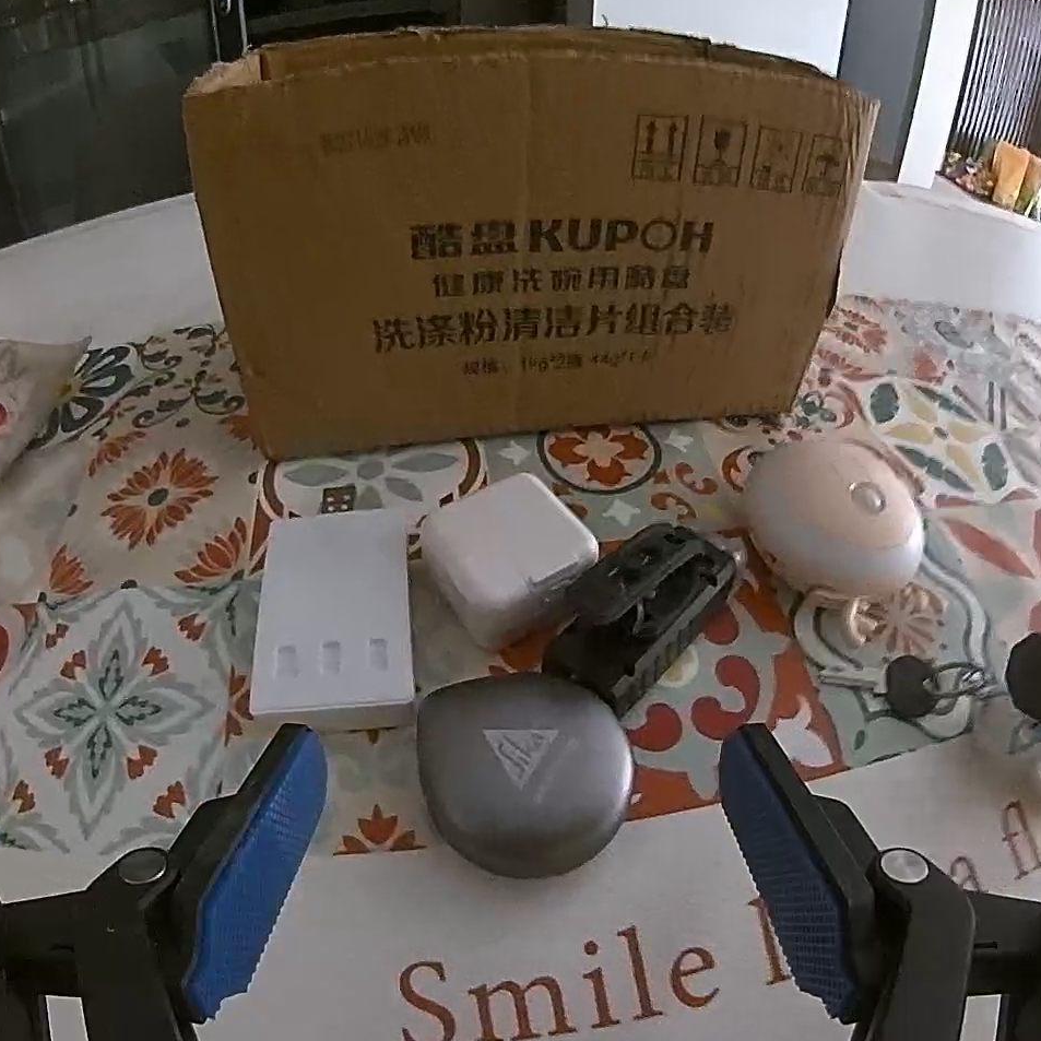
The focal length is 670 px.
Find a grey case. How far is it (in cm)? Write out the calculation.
Position in the image: (527, 761)
Endpoints: (421, 775), (631, 775)
Size in pixels = 631 − 421 = 210 px
Actual size ≈ 5.1 cm
Distance = focal length × actual size / size in pixels = 670 × 5.1 / 210 = 16.3 cm
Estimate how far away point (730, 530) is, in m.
0.238
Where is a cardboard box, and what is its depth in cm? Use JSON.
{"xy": [460, 234], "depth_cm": 19.2}
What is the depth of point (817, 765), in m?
0.180
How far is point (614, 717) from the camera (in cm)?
16.7
